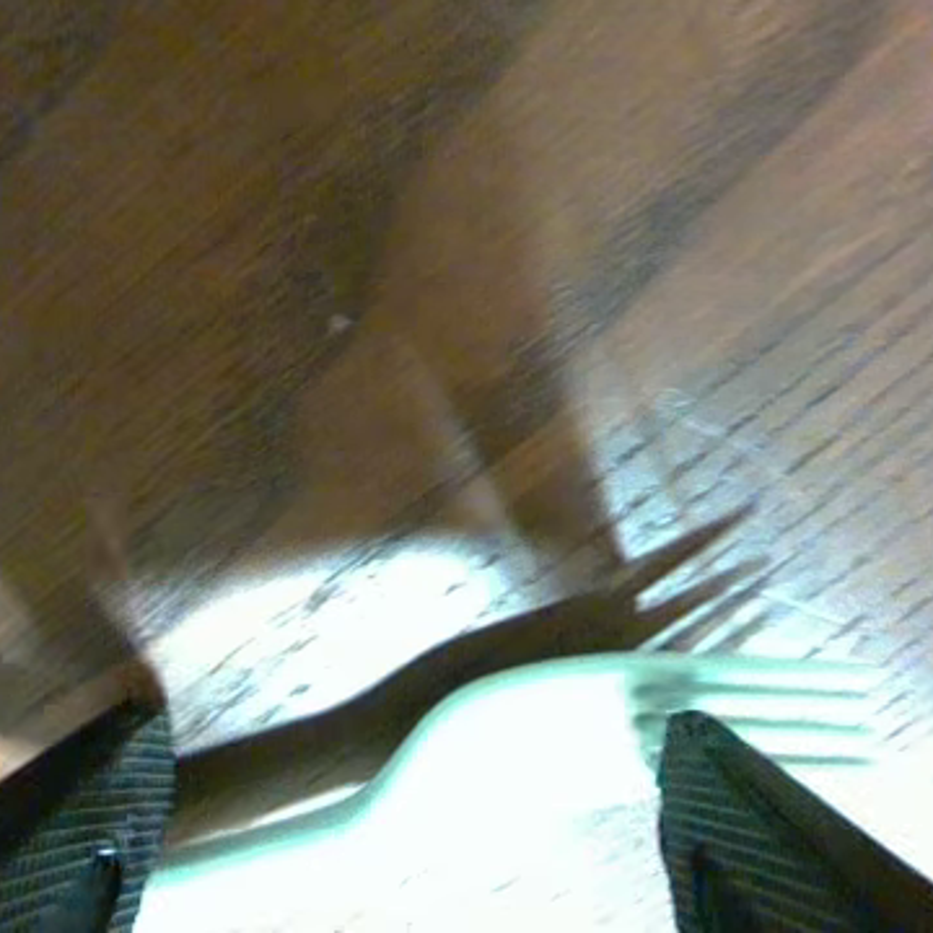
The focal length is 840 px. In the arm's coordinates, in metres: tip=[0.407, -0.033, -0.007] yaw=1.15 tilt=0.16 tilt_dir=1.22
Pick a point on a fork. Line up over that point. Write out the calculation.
Fork: at (548, 755)
Going straight down, the gripper lands at: (399, 729)
Offset right in the image ≈ 0.018 m
Offset up in the image ≈ -0.007 m
Image right, in the arm's axes = (cos(yaw), sin(yaw)) = (cos(1.15), sin(1.15)) = (0.408, 0.913)
Image up, in the arm's axes = (-sin(yaw), cos(yaw)) = (-0.913, 0.408)
Move = offset right · image right + offset up · image up = 0.018 · (0.408, 0.913) + (-0.007) · (-0.913, 0.408) = (0.014, 0.014) m
Goal = tip + move = (0.407, -0.033) + (0.014, 0.014) = (0.421, -0.019) m
Length of the move = √(0.014² + 0.014²) = 0.01980 m
Already lined up (within 0.02 m)? 0.01980 < 0.02, so yes
